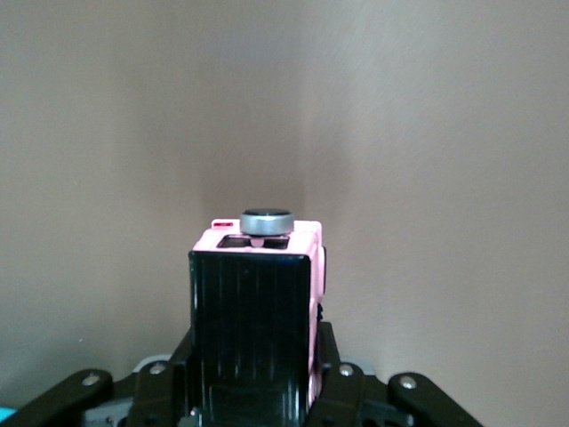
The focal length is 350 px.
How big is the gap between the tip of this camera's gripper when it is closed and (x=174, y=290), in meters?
0.09

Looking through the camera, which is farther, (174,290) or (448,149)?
(174,290)

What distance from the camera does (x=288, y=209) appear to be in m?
0.22

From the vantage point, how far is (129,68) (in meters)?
0.22

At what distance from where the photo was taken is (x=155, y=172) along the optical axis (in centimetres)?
22.3

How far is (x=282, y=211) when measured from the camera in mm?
142

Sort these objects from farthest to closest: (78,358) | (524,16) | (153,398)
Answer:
(78,358) → (524,16) → (153,398)

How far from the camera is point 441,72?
206 mm

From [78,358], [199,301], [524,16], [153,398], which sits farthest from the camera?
[78,358]

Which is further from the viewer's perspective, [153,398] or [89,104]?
[89,104]

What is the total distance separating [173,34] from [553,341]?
309mm

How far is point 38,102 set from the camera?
0.735ft

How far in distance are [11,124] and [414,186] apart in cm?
26.7

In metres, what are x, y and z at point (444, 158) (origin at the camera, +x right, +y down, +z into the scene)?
(0.097, -0.035, 0.211)

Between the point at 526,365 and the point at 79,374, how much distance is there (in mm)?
252

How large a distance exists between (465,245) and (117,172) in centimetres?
22.9

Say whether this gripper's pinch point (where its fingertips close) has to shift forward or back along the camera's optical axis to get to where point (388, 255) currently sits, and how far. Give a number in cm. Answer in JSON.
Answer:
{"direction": "forward", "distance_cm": 5.5}

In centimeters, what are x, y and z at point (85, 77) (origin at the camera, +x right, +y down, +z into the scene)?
(-13.0, -8.9, 22.0)

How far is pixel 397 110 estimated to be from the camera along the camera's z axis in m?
0.21

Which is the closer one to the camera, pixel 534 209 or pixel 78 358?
pixel 534 209

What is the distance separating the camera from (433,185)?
0.21 metres

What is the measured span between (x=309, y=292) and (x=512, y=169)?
0.17m

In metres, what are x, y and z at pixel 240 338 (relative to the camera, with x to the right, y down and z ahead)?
(-0.016, 0.044, 0.122)

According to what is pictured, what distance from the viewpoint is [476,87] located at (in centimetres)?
20.5

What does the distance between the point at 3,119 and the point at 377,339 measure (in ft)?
0.94

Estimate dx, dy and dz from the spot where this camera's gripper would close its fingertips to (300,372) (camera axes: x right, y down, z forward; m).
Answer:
(0.015, -0.005, -0.044)

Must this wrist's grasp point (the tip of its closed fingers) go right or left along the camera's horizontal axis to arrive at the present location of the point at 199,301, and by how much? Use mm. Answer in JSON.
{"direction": "left", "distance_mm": 20}
